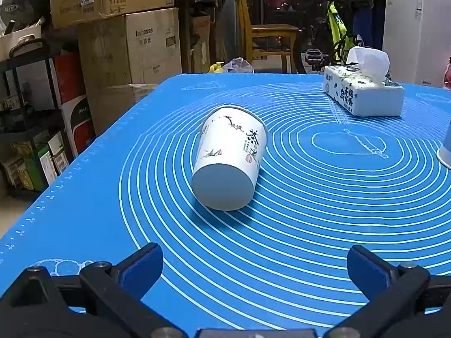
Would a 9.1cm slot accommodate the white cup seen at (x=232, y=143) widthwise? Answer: Yes
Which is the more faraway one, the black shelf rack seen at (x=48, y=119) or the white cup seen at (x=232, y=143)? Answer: black shelf rack
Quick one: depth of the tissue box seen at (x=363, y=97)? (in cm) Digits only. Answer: 41.2
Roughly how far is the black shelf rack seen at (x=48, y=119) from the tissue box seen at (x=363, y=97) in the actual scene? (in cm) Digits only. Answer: 100.1
